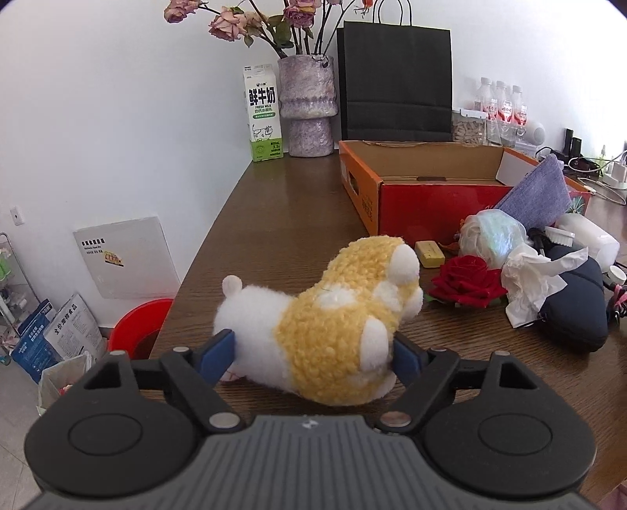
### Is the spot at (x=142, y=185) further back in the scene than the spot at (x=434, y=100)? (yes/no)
yes

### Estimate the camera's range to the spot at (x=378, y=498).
The distance from the camera to the spot at (x=378, y=498) is 36 millimeters.

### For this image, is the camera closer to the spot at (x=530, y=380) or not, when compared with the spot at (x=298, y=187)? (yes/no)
yes

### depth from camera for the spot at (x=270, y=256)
The camera is separated from the spot at (x=270, y=256) by 295 millimeters.

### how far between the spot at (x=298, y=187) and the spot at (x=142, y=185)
The Euclidean distance from the spot at (x=298, y=187) to the spot at (x=142, y=185) measures 587 millimeters.

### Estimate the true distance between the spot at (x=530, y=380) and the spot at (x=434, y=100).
Between the spot at (x=530, y=380) and the spot at (x=434, y=100), the distance is 671 millimeters.

